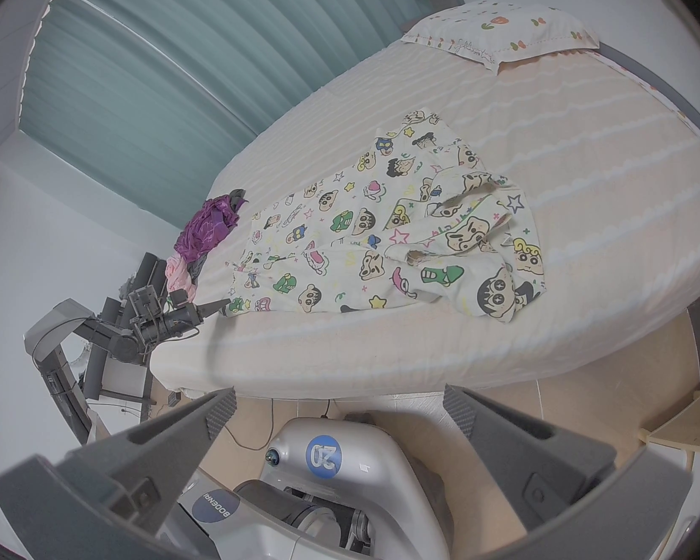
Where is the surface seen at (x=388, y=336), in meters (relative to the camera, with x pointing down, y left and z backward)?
(0.070, -0.048, -0.266)

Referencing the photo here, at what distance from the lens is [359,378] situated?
28.3 centimetres

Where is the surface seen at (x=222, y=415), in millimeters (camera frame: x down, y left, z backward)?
(56, 52, -73)

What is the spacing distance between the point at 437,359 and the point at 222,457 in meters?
1.289

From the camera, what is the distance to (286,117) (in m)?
1.086

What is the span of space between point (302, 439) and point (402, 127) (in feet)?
2.356

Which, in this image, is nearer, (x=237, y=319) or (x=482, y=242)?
(x=482, y=242)

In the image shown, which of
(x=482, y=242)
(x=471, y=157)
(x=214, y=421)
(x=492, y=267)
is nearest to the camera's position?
(x=214, y=421)

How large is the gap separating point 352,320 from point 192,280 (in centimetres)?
74.2

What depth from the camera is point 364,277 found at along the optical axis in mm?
295

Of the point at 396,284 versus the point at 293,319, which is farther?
the point at 293,319

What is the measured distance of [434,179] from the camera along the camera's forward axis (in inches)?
11.87

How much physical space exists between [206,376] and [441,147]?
713mm

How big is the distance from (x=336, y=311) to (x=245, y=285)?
9.65 inches

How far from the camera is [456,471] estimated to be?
1.400 feet

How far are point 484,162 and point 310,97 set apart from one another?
3.988ft

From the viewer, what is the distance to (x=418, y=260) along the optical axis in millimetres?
234

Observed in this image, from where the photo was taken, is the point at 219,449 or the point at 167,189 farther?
the point at 167,189

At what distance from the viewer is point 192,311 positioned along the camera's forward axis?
0.373 m

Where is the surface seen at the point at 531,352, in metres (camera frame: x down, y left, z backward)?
(0.075, -0.194, -0.188)

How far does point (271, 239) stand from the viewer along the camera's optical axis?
507mm

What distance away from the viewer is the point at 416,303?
0.846 ft

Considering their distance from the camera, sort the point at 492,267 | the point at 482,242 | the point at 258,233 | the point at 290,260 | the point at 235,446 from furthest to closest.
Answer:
the point at 235,446, the point at 258,233, the point at 290,260, the point at 482,242, the point at 492,267
